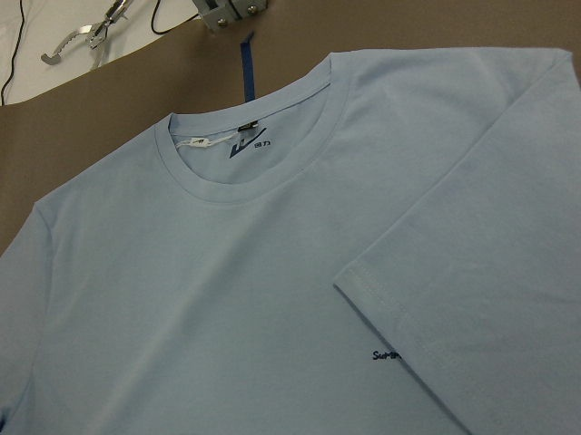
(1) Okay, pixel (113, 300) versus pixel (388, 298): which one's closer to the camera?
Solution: pixel (388, 298)
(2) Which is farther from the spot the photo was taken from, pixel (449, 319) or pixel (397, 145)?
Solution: pixel (397, 145)
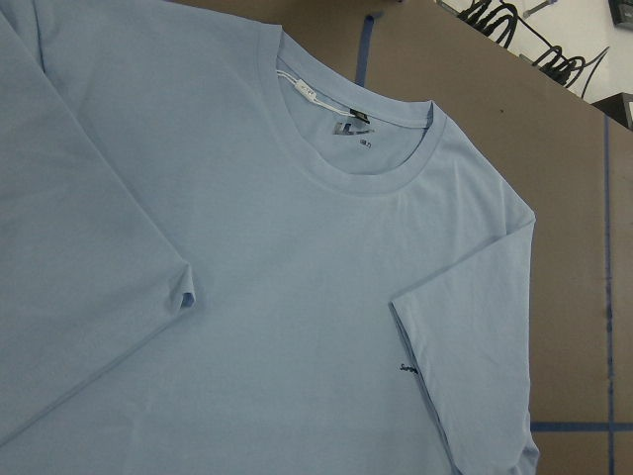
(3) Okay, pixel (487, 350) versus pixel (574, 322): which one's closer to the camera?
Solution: pixel (487, 350)
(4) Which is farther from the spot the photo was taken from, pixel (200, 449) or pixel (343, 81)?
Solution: pixel (343, 81)
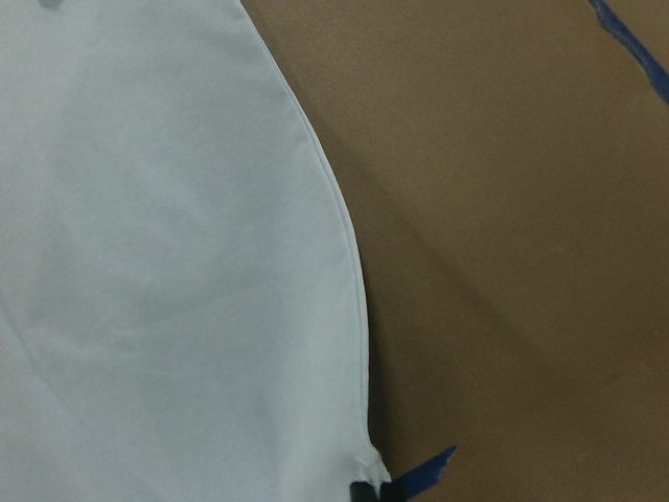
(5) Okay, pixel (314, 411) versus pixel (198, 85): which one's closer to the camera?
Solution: pixel (314, 411)
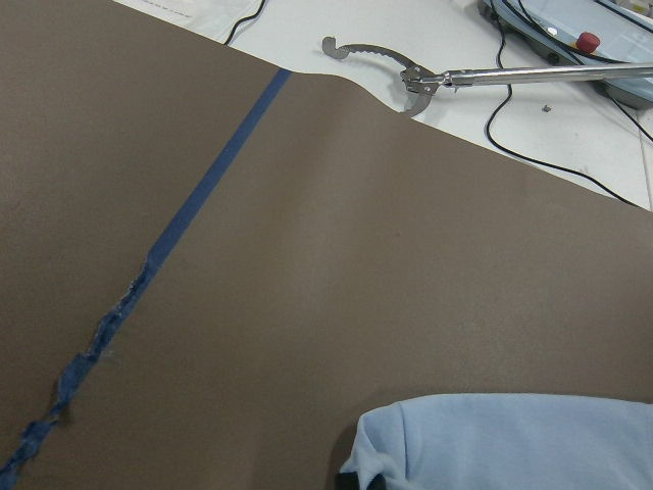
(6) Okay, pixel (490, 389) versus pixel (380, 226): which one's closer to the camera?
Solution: pixel (490, 389)
